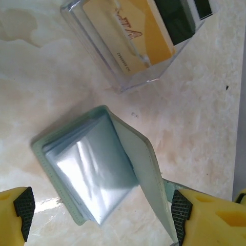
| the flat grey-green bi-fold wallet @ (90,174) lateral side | left |
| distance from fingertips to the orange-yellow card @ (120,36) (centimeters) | 16 |
